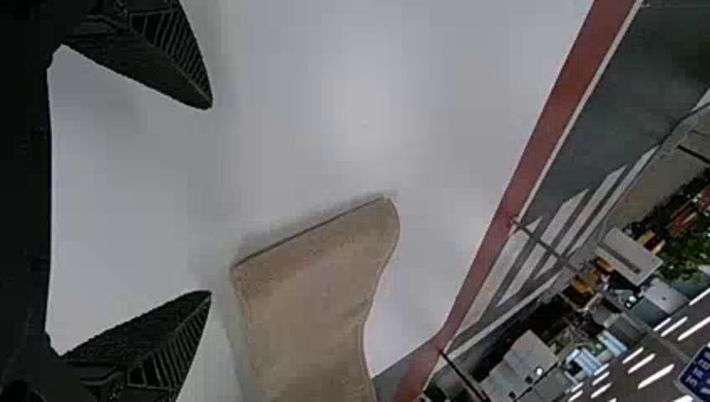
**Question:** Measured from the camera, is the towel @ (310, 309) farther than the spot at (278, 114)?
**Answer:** Yes

